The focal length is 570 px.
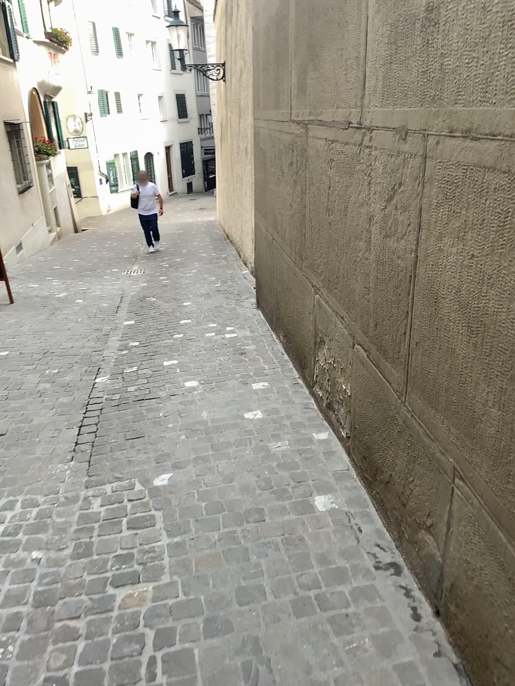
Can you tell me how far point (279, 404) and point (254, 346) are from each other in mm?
1180

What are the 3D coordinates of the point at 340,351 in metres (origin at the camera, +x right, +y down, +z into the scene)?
(0.42, 0.08, 2.85)

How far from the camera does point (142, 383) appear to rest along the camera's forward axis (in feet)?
13.3

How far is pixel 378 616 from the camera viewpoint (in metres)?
1.87

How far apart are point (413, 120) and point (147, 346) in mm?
3471

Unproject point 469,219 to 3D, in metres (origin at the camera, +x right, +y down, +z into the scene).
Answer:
(0.53, -0.29, 1.43)

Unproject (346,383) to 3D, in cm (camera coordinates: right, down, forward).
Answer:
(44, 23, 279)

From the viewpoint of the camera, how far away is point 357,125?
2.29 metres

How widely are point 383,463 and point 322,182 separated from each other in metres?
1.46

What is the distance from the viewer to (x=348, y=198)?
98.2 inches

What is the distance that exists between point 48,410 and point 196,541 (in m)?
1.82

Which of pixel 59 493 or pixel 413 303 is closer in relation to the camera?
pixel 413 303

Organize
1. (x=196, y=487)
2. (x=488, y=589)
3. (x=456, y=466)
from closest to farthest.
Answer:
(x=488, y=589)
(x=456, y=466)
(x=196, y=487)

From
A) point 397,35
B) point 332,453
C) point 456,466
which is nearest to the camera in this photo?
point 456,466

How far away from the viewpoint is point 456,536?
1648 mm

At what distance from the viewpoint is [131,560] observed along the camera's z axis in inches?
87.8

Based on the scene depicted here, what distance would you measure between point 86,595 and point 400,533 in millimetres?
1179

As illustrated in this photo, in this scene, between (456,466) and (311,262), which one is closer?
(456,466)

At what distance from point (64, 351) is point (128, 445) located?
196 cm

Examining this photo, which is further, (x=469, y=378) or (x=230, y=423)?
(x=230, y=423)

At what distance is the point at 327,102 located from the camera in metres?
2.69

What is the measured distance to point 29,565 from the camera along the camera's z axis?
2.25m

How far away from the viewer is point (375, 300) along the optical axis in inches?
88.4
